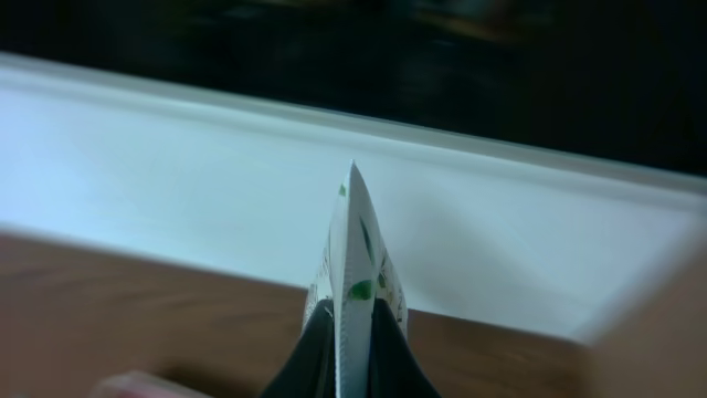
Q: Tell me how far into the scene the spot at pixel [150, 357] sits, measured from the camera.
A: around 60.0 cm
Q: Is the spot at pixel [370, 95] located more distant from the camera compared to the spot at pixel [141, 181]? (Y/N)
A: Y
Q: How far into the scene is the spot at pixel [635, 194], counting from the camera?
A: around 47.8 cm
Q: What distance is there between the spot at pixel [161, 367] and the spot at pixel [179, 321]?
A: around 8.4 cm
